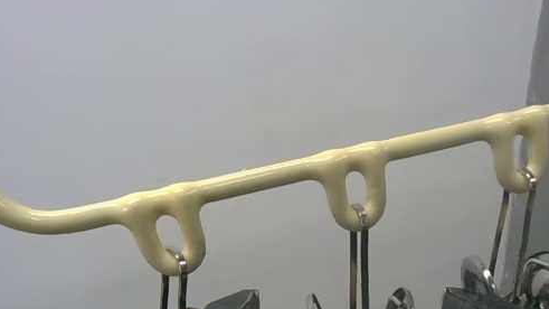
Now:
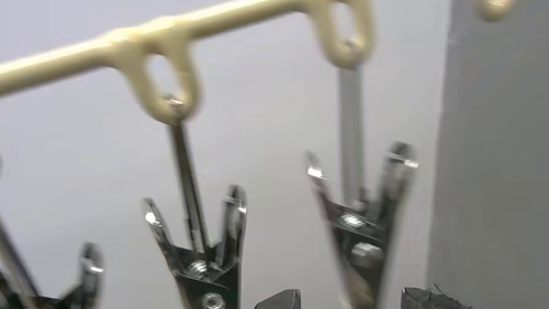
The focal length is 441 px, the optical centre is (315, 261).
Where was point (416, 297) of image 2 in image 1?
on the gripper
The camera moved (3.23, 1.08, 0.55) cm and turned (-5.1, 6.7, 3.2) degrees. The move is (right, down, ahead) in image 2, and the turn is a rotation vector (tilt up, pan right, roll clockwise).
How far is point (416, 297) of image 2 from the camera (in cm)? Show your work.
Same point in image 1: it moves with the camera, so can't triangulate
Depth by eye ~ 9.4 cm
